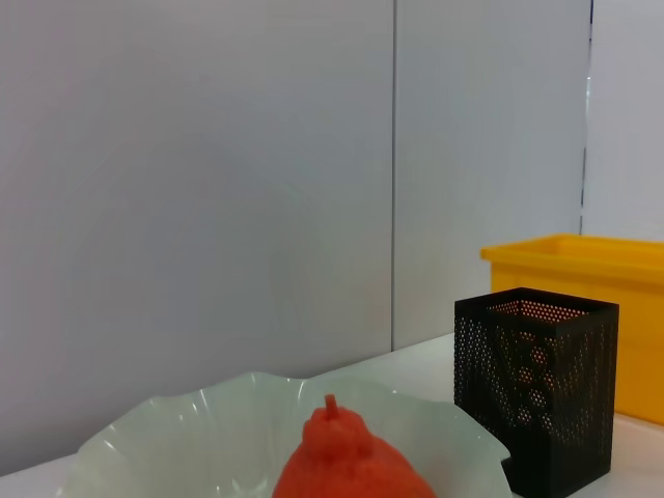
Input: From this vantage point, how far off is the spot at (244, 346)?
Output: Approximately 53.7 cm
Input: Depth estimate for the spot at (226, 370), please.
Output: Approximately 53.0 cm
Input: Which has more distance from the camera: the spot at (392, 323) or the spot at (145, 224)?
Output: The spot at (392, 323)
